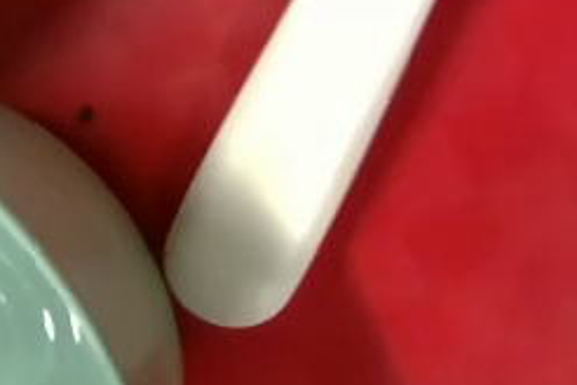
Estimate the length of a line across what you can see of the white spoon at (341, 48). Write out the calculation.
Physical size ≈ 1.7 cm
Endpoints: (282, 19), (400, 78)
Size in pixels = √((400 − 282)² + (78 − 19)²) = 132 px
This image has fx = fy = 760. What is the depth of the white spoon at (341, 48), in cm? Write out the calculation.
Distance = focal length × physical size ÷ size in pixels = 760 × 1.7 ÷ 132 = 9.8 cm
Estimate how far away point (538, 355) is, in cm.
11.6
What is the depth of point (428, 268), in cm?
11.8
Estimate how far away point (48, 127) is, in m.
0.131
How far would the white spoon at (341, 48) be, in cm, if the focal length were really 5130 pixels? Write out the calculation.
Distance = focal length × physical size ÷ size in pixels = 5130 × 1.7 ÷ 132 = 66.1 cm
